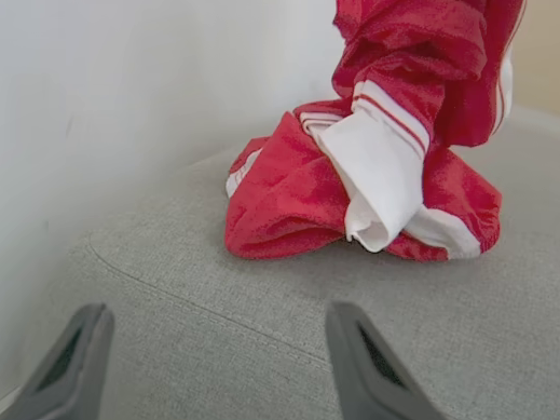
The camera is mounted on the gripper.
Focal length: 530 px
What distance is the large grey woven-fabric seat seen at <485, 384> from the camera at? No need to be exact. Write numbers in words.
Thirty centimetres.
does point <343, 253> exceed 54 centimetres in distance from the camera
No.
Work out how far point <158, 369> is from the camera's viewpoint. No need to be exact. Write numbers in words.
Thirty-two centimetres.
I'd like to know which is nearer the camera: point <182, 342> or point <12, 25>.
Point <182, 342>.
Of point <328, 38> and point <418, 336>, which one is farther from the camera?
Point <328, 38>.
how far away is point <328, 38> from the large grey woven-fabric seat seen at <485, 384>
No need to be exact. Write numbers in words.
One hundred centimetres.
Quick one: depth of point <301, 235>? No need to be exact. Write numbers in words.
Thirty-five centimetres.
Point <343, 253> and point <301, 235>: distance? No need to be exact. Write numbers in words.
Four centimetres.
